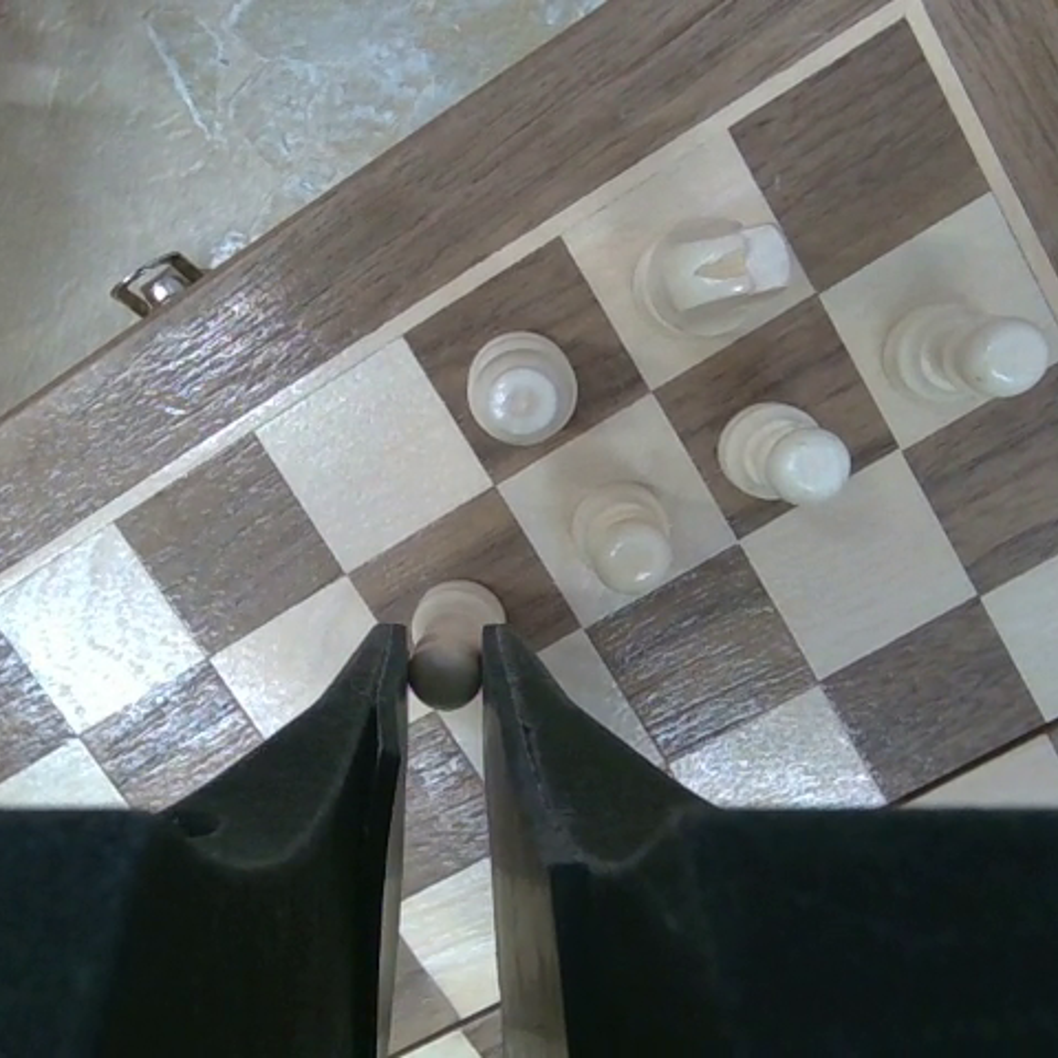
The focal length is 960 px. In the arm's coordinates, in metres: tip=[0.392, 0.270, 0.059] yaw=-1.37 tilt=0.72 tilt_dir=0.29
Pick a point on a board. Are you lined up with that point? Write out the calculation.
Board: at (940, 640)
Going straight down, the gripper lands at: (446, 634)
Error right in the image ≈ 0.085 m
Error up in the image ≈ -0.004 m
Image right, in the arm's axes = (cos(yaw), sin(yaw)) = (cos(-1.37), sin(-1.37)) = (0.199, -0.980)
Image up, in the arm's axes = (-sin(yaw), cos(yaw)) = (0.980, 0.199)
Move = error right * image right + error up * image up = 0.085 * (0.199, -0.980) + (-0.004) * (0.980, 0.199) = (0.013, -0.084) m
New position = tip + move = (0.392, 0.270) + (0.013, -0.084) = (0.405, 0.186) m
Distance to move = sqrt(0.013^2 + (-0.084)^2) = 0.085 m
Lined up (within 0.02 m)? 0.085 >= 0.02, so no
